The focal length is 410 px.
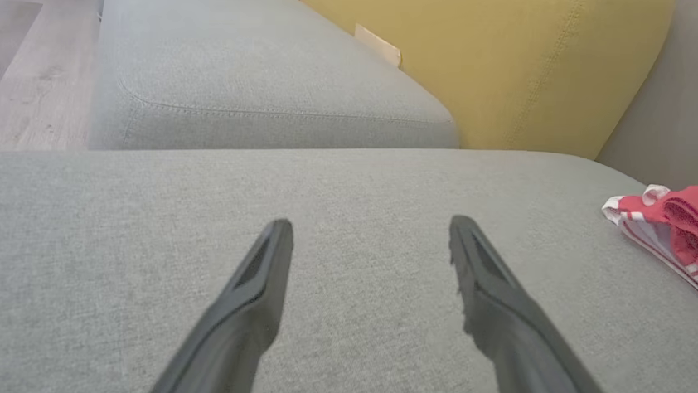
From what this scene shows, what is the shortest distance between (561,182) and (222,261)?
401mm

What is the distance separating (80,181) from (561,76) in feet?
2.202

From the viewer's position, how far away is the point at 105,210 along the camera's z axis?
24.3cm

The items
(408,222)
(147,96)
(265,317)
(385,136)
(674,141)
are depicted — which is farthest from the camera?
(674,141)

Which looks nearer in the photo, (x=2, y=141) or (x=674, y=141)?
(x=674, y=141)

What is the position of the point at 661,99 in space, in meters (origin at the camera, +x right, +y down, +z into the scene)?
(0.585, -0.183, 0.717)

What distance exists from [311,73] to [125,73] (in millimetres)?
254

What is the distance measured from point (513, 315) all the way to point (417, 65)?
2.914 feet

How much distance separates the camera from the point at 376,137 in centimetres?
62.1

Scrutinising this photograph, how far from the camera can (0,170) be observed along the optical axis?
263 millimetres

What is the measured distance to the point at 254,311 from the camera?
0.078 m

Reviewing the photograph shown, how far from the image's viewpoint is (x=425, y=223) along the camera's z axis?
298mm

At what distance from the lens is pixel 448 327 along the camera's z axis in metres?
0.216

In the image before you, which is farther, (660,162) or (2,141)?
(2,141)

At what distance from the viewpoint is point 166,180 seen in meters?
0.287

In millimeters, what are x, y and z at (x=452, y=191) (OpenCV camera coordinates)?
(92, -4, 357)

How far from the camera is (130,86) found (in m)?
0.509

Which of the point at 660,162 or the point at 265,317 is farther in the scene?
the point at 660,162

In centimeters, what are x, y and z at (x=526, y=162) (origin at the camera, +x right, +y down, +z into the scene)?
(23.0, -4.5, 51.4)

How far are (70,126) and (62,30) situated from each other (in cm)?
84.4

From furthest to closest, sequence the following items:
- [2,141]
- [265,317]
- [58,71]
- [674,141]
[58,71], [2,141], [674,141], [265,317]

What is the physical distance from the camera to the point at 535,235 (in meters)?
0.321

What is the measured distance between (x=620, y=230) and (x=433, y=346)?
0.283 metres
